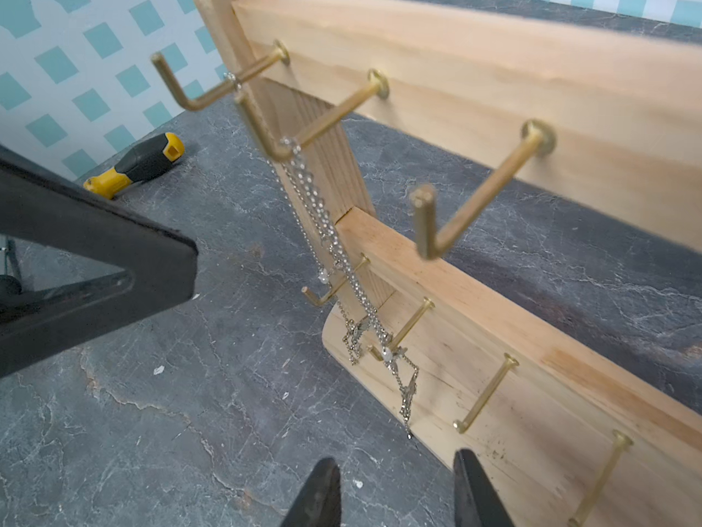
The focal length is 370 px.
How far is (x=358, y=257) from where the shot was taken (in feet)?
0.588

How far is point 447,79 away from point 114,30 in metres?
0.595

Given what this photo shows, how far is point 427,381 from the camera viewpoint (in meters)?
0.206

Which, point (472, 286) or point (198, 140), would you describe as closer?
point (472, 286)

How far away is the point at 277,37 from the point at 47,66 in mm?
541

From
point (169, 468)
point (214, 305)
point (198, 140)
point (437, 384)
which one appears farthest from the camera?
point (198, 140)

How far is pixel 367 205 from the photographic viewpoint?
0.623 ft

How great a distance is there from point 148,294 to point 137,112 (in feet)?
1.825

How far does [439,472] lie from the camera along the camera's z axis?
18.9 centimetres

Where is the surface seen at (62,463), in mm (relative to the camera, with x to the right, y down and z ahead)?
(-189, 125, 266)

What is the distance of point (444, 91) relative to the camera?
2.95 inches

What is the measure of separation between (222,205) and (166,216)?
0.205 ft

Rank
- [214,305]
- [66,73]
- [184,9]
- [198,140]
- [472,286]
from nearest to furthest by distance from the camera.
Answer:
[472,286], [214,305], [198,140], [66,73], [184,9]

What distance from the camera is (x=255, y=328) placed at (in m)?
0.282

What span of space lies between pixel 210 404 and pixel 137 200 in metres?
0.267

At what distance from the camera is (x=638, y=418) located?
0.101 m

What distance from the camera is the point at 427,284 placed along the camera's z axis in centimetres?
15.0

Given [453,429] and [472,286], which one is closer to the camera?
[472,286]

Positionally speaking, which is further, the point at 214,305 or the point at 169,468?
the point at 214,305

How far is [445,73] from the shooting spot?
0.239 feet

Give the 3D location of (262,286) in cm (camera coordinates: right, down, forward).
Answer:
(-6.8, 1.8, 30.5)

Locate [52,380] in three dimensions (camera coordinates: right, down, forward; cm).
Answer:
(-22.8, 8.6, 31.3)

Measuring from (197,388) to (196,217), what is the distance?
175mm
